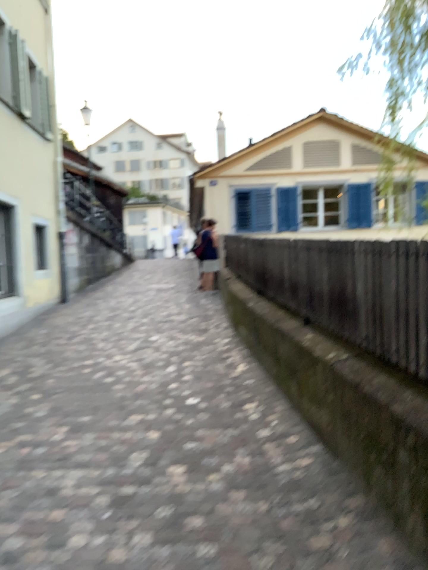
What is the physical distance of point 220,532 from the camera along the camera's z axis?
2.20 metres

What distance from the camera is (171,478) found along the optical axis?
2670mm

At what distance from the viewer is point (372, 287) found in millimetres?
2432

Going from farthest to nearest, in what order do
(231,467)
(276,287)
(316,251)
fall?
1. (276,287)
2. (316,251)
3. (231,467)

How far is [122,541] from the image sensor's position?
214 centimetres

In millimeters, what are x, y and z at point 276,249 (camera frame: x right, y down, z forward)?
(581, -269, 4391)

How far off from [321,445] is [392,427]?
935mm

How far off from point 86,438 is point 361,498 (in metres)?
1.76

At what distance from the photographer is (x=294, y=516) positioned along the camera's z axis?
230 cm

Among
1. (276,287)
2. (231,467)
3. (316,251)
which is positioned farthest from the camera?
(276,287)

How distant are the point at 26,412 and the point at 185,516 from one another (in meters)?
1.82

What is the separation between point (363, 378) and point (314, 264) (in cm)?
116

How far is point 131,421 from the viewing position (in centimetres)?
346

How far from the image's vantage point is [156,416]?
354cm

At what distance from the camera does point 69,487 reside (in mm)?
2568

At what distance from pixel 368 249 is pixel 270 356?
220cm

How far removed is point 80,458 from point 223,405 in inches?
48.3

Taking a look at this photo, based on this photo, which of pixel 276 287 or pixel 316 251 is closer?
pixel 316 251

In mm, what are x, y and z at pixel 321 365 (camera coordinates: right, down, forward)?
(665, 533, 2951)

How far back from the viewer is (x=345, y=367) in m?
2.60

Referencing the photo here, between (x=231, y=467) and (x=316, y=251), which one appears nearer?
(x=231, y=467)

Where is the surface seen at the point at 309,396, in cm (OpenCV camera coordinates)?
(65, 78, 319)
